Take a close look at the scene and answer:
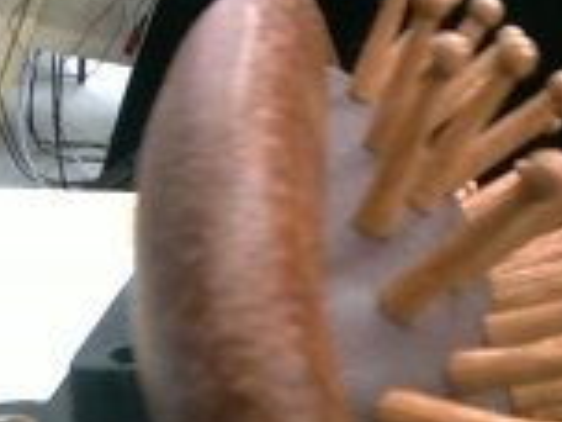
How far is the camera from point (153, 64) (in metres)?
1.436

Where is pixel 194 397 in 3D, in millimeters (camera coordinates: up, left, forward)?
(-14, 7, 62)

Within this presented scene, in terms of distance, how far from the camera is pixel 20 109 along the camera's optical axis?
1706 mm

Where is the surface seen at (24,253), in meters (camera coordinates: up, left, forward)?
(-0.025, 0.146, 0.475)

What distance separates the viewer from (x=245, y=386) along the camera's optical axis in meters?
0.061

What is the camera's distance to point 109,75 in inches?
78.16

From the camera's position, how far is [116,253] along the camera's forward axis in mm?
512

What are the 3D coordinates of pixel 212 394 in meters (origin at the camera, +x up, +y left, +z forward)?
(-0.014, 0.005, 0.062)

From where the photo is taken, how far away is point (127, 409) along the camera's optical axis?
0.087 metres

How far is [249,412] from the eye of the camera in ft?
0.198

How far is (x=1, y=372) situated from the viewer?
14.87 inches

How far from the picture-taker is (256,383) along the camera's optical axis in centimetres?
6.1
